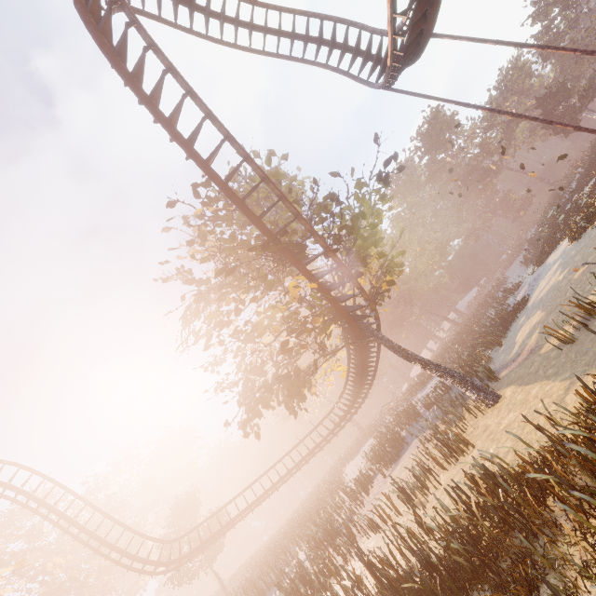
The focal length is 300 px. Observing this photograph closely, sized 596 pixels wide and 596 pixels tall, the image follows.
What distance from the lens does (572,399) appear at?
8.67 m

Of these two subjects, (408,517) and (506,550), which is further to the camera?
(408,517)

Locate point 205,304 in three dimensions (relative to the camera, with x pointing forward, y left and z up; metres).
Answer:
(16.72, 5.20, -0.39)

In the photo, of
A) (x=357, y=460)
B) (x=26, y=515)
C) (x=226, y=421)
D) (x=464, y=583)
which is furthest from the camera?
(x=26, y=515)

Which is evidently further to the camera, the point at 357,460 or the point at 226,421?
the point at 357,460

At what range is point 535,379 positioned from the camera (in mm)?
11992

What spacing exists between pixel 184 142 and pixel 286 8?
42.4ft

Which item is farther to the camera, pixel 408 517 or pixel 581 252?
pixel 581 252

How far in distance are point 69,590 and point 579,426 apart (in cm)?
4801

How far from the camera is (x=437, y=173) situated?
61406 mm

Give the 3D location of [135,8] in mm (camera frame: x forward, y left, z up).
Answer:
(13836, 7545, 13425)

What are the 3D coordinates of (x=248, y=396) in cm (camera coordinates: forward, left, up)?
(1528, 255, -504)

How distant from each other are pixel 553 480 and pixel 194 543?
37.9 metres

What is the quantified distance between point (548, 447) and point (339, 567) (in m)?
10.9

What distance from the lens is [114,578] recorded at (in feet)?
137

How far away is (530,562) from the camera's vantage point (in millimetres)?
5918

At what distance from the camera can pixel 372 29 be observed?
594 inches

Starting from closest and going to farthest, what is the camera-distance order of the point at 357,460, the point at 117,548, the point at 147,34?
the point at 147,34 < the point at 117,548 < the point at 357,460

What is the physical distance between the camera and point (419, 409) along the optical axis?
27.8m

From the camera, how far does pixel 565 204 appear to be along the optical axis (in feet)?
112

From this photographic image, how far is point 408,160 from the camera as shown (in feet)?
250

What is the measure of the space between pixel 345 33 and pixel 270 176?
29.3 ft

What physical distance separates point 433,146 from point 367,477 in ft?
185
